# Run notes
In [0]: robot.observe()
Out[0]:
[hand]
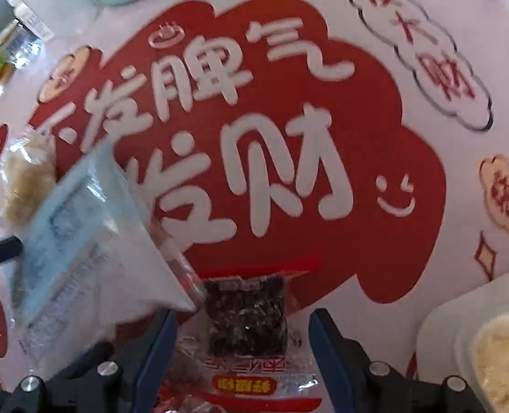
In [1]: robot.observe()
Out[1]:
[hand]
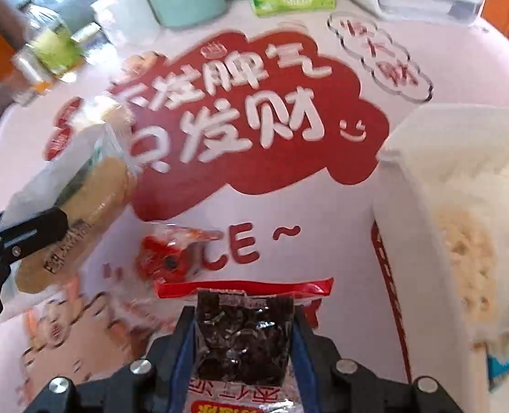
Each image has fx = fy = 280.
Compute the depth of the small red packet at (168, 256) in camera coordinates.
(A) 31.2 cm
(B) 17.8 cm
(B)

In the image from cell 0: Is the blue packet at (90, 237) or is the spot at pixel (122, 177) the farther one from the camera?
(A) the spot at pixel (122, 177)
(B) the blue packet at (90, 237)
(A)

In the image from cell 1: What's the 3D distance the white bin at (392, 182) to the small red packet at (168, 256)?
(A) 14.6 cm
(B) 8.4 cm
(A)

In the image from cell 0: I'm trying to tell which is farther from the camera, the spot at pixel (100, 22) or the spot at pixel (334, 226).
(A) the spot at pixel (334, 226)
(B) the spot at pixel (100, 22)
(B)

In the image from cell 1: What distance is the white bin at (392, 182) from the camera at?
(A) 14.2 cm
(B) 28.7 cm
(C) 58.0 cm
(A)

